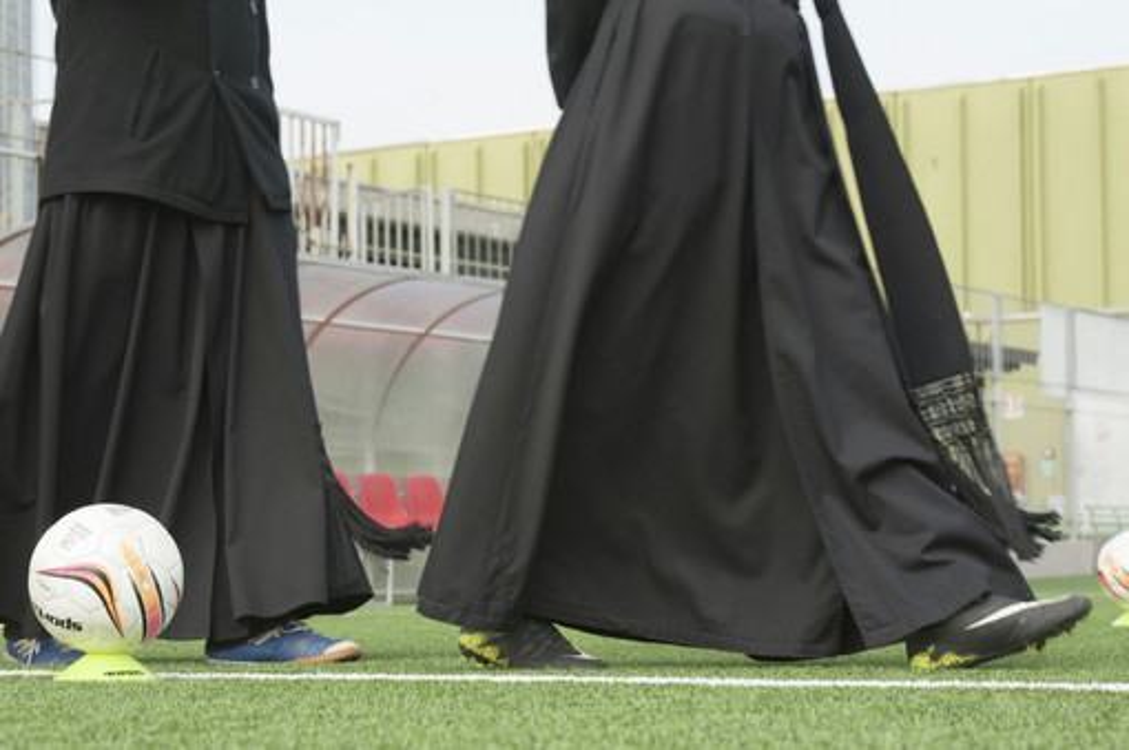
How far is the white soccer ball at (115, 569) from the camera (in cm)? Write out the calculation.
Edge pixels: (27, 580), (184, 580)
Actual size ≈ 26.3 cm
Size in the image = 184 − 27 = 157 px
Focal length ≈ 3610 px
Distance = focal length × actual size ÷ size in the image = 3610 × 26.3 ÷ 157 = 604.7 cm
